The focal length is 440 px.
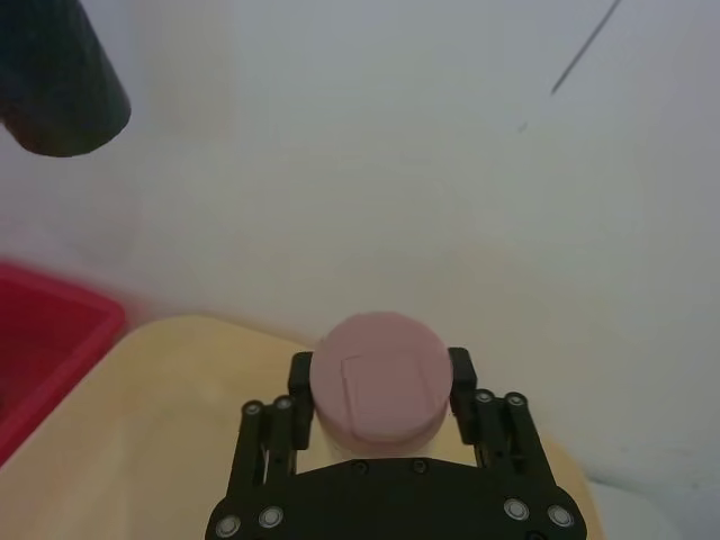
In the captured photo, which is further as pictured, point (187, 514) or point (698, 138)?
point (187, 514)

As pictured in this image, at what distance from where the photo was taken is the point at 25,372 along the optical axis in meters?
0.330

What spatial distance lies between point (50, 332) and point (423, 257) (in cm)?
30.6

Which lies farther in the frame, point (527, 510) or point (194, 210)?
point (194, 210)

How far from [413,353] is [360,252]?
14.4 centimetres

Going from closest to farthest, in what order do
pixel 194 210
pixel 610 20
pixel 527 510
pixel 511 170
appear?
pixel 527 510 < pixel 610 20 < pixel 511 170 < pixel 194 210

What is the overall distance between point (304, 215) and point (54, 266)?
223 mm

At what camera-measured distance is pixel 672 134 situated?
0.714 ft

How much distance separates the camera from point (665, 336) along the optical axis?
0.916 ft

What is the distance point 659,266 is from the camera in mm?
255

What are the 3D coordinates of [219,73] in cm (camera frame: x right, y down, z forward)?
(-7.9, -10.9, 24.5)

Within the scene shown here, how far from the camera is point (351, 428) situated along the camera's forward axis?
0.140 metres

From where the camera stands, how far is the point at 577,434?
1.105 feet

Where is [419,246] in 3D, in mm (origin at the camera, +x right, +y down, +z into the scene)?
(36, -15, 279)

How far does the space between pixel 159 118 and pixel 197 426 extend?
0.214m

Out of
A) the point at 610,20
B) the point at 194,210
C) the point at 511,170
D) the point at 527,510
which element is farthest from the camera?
the point at 194,210

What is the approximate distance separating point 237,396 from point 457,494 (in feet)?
0.868

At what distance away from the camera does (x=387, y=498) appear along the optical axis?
0.331ft

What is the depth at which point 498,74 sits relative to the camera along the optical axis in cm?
21.9

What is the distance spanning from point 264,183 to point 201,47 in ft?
0.268

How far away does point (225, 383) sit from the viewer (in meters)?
0.331

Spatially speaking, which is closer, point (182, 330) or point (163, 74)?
point (163, 74)

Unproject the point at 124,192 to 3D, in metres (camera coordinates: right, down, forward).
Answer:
(-0.163, -0.053, 0.302)
